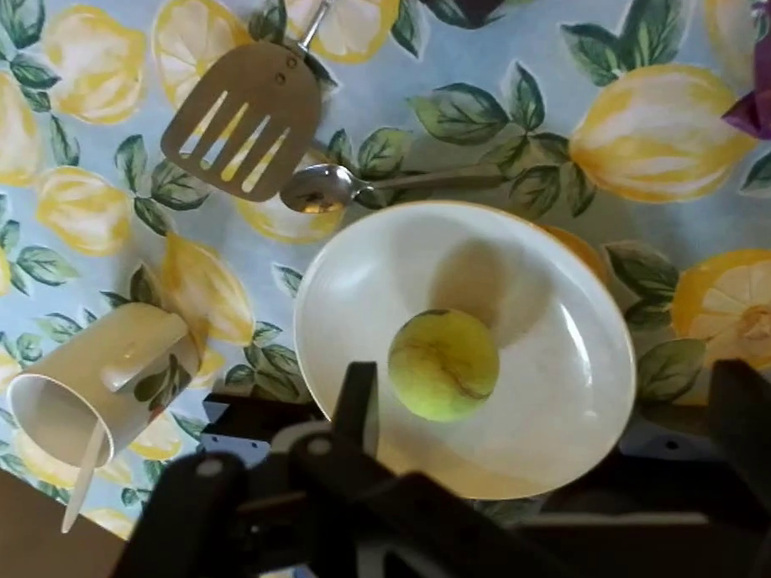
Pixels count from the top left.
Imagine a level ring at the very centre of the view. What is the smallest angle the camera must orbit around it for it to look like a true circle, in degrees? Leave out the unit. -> 34
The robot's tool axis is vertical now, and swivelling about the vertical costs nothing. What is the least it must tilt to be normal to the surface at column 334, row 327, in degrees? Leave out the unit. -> 25
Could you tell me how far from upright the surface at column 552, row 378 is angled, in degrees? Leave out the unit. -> 73
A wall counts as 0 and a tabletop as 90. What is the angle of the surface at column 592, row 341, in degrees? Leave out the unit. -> 51
